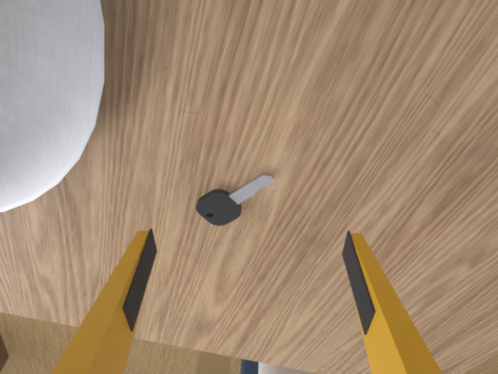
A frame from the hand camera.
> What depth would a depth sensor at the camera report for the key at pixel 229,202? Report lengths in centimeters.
18.7 cm
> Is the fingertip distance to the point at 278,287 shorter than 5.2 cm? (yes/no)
No
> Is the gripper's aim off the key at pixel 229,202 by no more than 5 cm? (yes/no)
Yes
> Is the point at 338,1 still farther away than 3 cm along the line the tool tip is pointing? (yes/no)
Yes
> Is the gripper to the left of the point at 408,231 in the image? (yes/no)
Yes
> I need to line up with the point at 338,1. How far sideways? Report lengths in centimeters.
3.2 cm right
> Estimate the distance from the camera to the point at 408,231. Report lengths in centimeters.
19.8 cm
